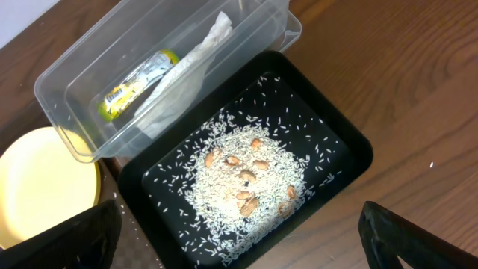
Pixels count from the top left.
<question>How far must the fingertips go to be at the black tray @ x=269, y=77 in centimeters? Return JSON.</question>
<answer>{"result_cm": 27.4}</answer>
